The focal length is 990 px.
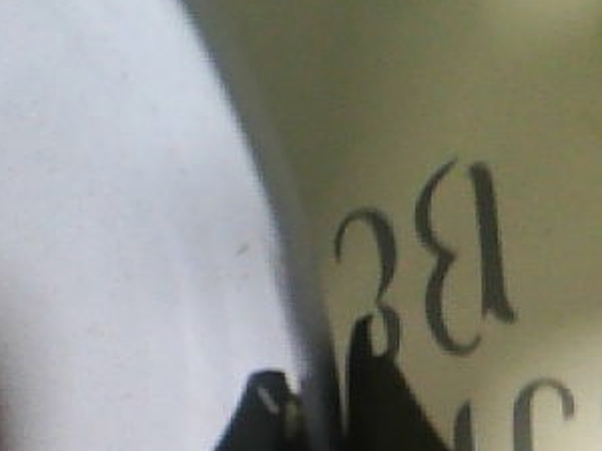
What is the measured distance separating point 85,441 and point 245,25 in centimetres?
8.4

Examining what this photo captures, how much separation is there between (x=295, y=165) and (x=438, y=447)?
0.10 metres

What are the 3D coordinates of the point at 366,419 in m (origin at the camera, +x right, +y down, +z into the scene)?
(0.006, 0.019, 0.099)

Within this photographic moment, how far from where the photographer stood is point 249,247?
5.04 inches

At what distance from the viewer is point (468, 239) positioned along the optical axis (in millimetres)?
171

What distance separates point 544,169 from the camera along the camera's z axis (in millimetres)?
160

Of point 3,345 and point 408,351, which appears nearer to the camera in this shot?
point 3,345

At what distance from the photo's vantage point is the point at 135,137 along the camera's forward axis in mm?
137

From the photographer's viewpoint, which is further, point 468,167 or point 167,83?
point 468,167

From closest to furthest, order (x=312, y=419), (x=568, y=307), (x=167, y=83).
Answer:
(x=312, y=419)
(x=167, y=83)
(x=568, y=307)

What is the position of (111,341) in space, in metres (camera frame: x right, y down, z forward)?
(-0.028, 0.017, 0.150)

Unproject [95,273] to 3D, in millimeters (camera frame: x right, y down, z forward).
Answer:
(-31, 7, 148)

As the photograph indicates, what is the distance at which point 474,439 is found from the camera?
0.580 ft

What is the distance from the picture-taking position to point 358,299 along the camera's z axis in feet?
0.61

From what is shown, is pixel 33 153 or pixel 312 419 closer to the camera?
pixel 312 419

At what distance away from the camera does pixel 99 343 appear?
0.496ft

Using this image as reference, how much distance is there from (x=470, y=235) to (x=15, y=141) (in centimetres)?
7.7

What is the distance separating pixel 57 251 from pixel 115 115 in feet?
0.08

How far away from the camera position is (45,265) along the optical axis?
153mm

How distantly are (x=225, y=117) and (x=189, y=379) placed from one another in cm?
4.0

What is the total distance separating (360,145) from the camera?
181mm

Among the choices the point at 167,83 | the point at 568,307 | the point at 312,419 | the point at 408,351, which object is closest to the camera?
the point at 312,419

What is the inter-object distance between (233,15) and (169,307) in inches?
2.90
